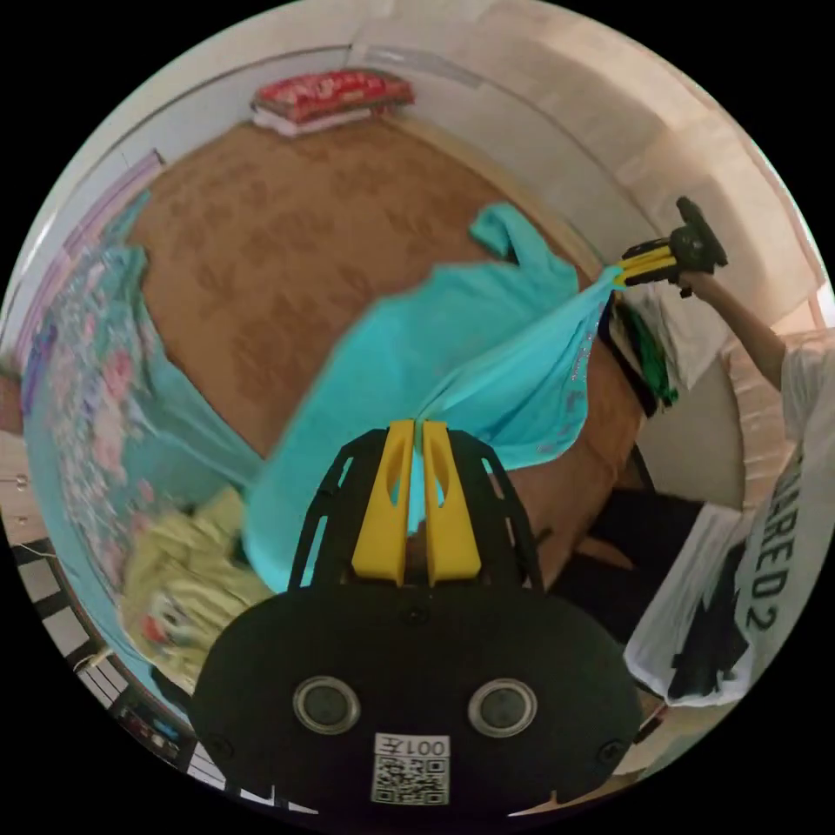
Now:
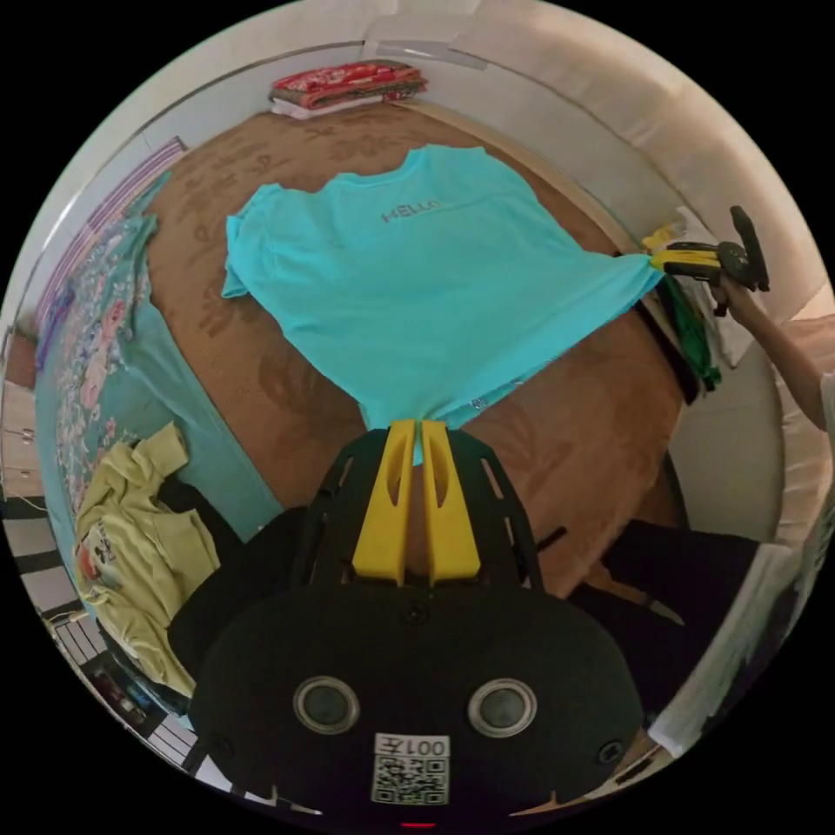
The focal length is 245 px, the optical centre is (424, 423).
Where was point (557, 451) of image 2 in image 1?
[542, 469]
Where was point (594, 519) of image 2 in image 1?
[572, 513]
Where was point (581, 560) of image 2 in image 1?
[564, 543]
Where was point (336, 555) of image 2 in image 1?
on the gripper
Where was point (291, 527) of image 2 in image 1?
hidden
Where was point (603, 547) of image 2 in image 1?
[580, 532]
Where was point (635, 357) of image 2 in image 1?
[602, 384]
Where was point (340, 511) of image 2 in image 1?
on the gripper
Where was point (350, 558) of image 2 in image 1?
on the gripper
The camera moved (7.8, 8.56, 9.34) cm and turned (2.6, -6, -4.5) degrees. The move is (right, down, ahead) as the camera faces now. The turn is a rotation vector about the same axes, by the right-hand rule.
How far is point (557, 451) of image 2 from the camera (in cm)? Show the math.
Same point in image 1: (542, 469)
Lens distortion: too large to triangulate
Depth by eye: about 30.2 cm
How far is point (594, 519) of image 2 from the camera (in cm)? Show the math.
Same point in image 1: (572, 513)
Lens distortion: too large to triangulate
Depth by eye: about 29.3 cm
